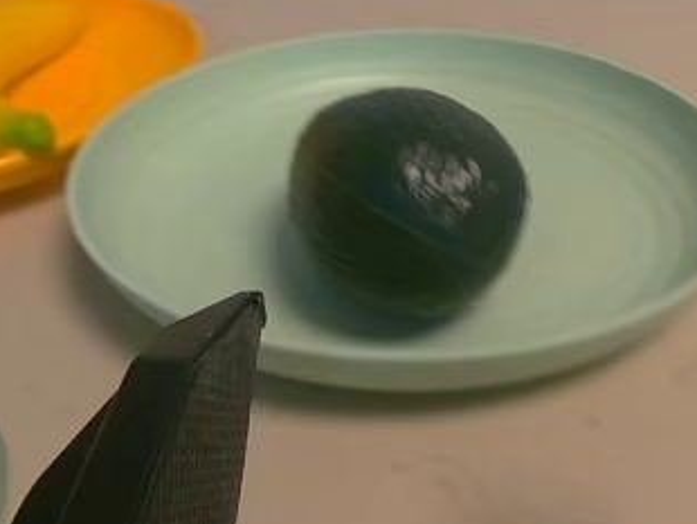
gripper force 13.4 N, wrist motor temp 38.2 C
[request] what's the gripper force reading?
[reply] The gripper force is 13.4 N.
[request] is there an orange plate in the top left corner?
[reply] Yes, partly in view.
[request] Can you tell if the green plate near (646, 214) is closer to the camera than the avocado near (405, 201)?
[reply] No.
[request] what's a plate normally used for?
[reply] It's normally used for holding or serving food.
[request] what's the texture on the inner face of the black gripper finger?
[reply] A fine grid of small bumps or ridges.
